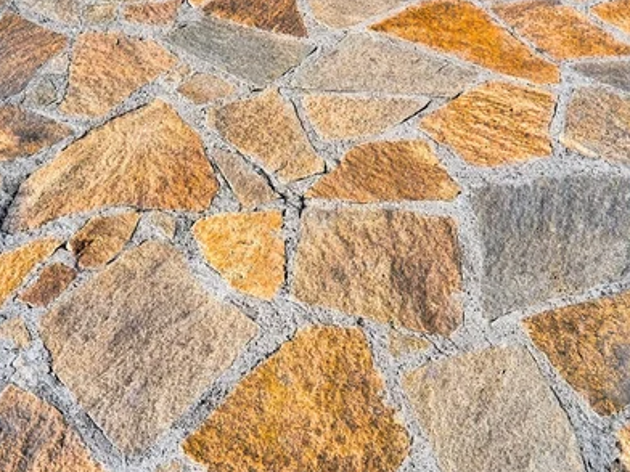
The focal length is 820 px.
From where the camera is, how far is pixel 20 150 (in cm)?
257

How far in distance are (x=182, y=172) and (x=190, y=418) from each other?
2.77ft

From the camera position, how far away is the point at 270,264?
2.16 m

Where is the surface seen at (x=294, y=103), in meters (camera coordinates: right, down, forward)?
(-0.07, -0.43, 2.68)

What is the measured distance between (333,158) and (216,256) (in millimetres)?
507

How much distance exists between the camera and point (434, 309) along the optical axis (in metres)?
2.06

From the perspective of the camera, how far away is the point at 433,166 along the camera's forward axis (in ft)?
7.98

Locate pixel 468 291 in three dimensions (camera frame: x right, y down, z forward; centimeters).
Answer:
(39, 14, 211)

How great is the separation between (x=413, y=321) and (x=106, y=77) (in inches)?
57.7

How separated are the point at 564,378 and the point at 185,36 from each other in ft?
6.13

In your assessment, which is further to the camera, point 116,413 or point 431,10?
point 431,10

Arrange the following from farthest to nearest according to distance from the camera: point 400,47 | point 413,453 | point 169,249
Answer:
point 400,47 > point 169,249 > point 413,453

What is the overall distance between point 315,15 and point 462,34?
0.55m

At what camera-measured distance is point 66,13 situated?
3186 millimetres

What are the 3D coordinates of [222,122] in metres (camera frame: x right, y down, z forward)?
(-0.29, -0.36, 2.61)

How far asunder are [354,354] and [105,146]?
3.57 ft

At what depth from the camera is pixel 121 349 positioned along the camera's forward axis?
6.50ft

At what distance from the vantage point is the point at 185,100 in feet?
8.88

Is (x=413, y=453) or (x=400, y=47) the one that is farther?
(x=400, y=47)

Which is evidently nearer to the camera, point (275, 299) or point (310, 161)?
point (275, 299)

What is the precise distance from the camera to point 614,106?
2.64m

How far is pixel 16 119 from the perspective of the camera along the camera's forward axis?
2683 mm

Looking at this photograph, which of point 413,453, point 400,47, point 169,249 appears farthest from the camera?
point 400,47
